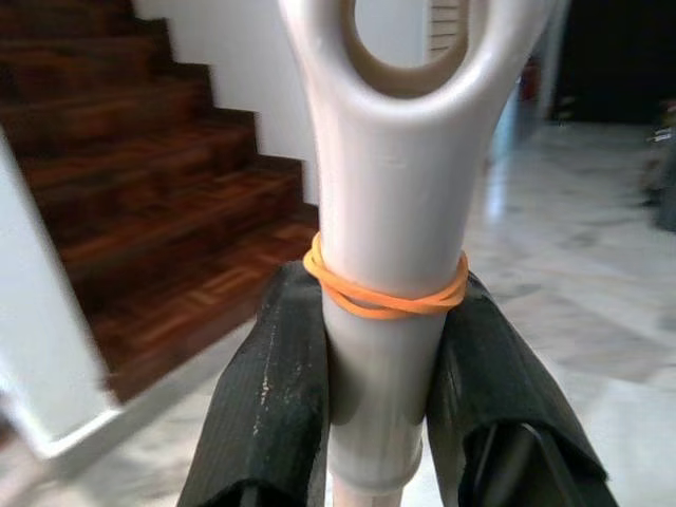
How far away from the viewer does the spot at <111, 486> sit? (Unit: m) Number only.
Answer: 0.916
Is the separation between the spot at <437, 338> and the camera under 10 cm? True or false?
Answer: true
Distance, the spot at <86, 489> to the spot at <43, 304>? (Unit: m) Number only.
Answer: 0.412
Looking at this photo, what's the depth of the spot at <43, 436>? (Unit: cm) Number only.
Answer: 89.3
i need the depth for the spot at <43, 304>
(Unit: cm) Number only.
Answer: 83.6
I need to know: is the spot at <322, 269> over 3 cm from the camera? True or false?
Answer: true
